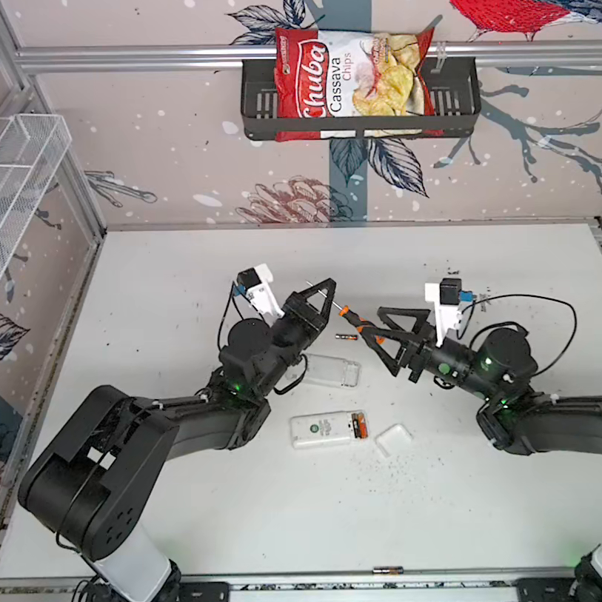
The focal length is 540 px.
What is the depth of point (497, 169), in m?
1.184
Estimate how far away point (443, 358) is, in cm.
75.1
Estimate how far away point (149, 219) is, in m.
1.269
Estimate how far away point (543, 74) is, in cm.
101.3
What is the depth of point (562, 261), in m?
1.175
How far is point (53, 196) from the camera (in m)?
1.138
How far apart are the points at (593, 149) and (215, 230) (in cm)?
84.9
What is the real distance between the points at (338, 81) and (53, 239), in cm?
68.5
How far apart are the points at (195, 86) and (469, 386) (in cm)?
73.4
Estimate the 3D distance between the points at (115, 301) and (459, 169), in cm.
78.3
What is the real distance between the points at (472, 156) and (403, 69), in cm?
35.7
